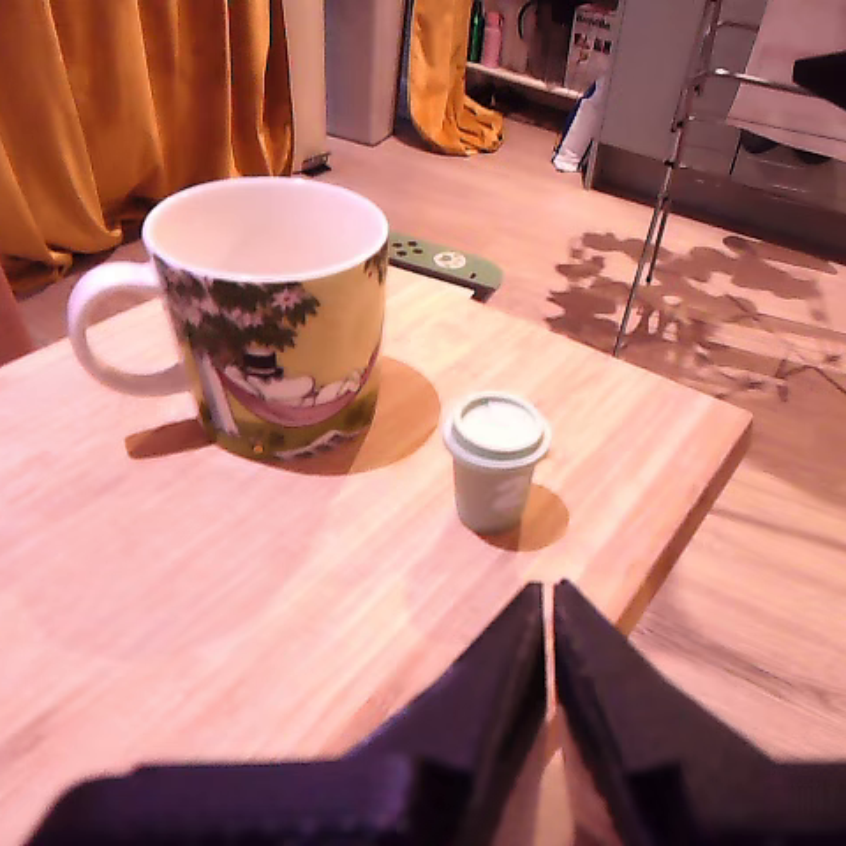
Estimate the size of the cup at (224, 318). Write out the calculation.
True size ≈ 10.0 cm
Edge pixels: (215, 440), (236, 178)
Size in the image = √((236 − 215)² + (440 − 178)²) = 263 px
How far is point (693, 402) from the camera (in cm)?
35.7
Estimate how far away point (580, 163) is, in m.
2.498
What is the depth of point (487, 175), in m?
2.412
